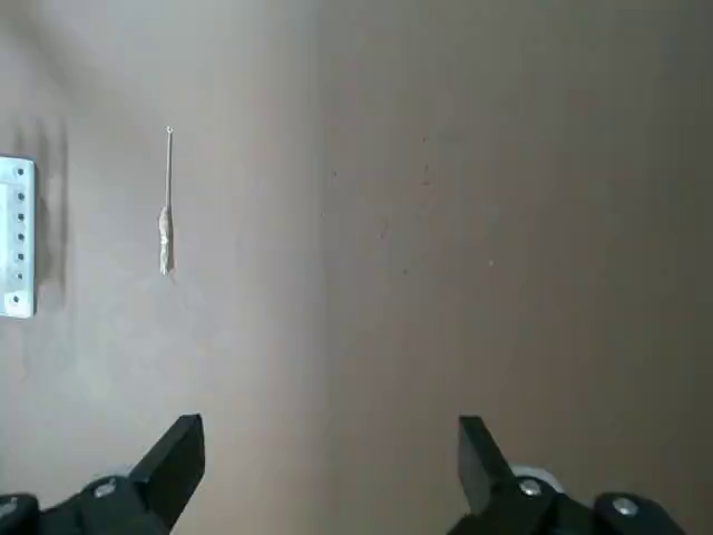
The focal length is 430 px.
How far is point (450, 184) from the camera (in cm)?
55.6
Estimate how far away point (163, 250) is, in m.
0.588
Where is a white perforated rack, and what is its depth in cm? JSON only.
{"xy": [16, 169], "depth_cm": 57.3}
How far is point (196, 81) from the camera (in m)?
0.560
